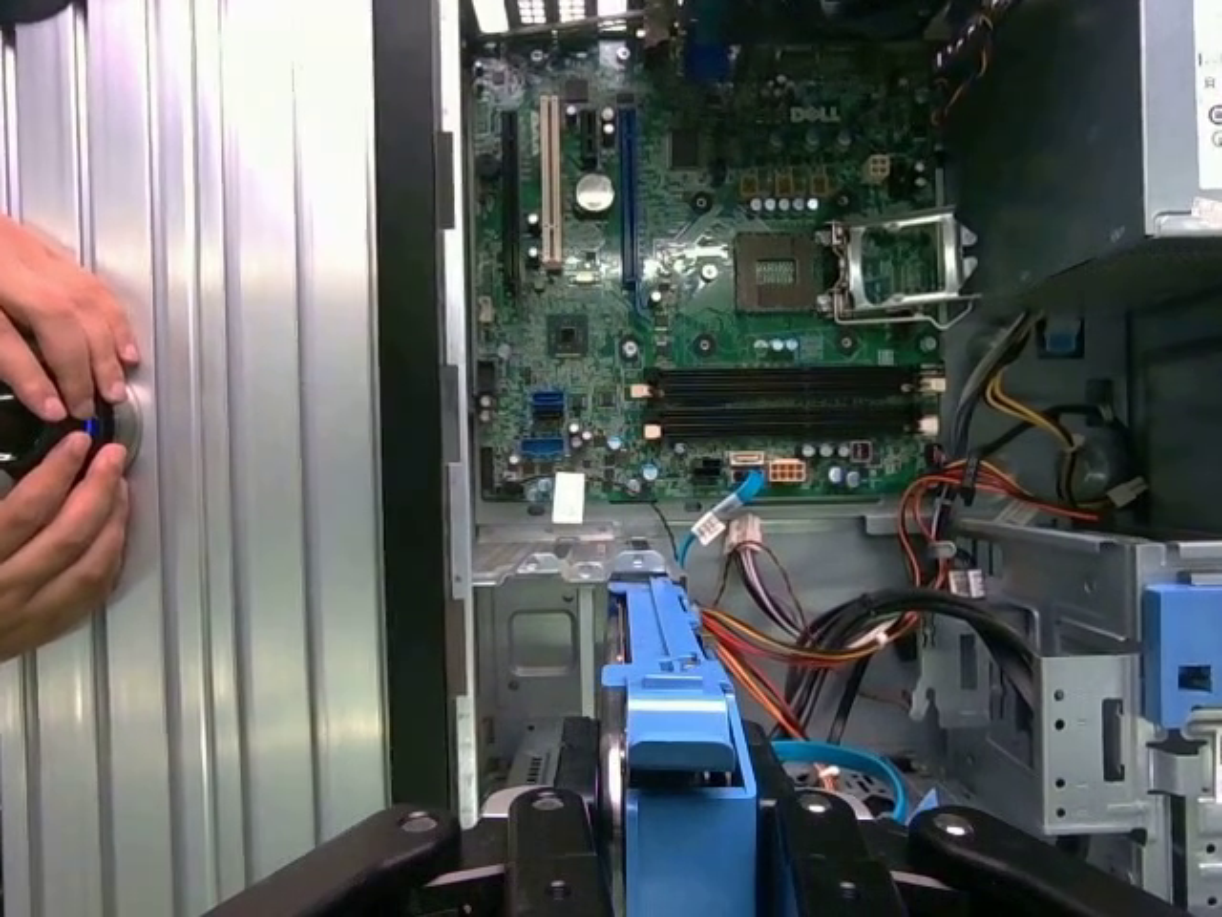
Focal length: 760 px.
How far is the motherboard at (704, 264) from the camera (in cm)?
40.1
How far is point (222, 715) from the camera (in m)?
0.415
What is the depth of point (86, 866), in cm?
41.6
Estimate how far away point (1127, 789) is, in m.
0.255
